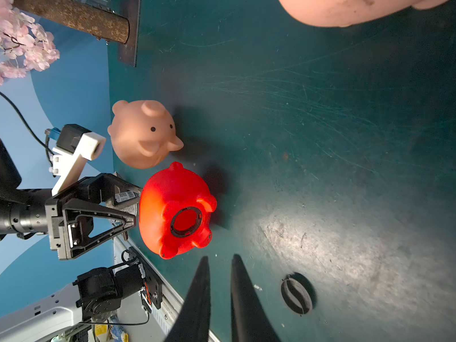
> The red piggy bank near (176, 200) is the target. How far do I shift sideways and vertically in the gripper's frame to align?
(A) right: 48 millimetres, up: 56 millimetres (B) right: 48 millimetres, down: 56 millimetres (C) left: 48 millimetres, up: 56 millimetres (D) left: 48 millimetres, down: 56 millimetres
D
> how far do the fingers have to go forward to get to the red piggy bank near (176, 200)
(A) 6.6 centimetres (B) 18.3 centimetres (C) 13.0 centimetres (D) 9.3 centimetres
C
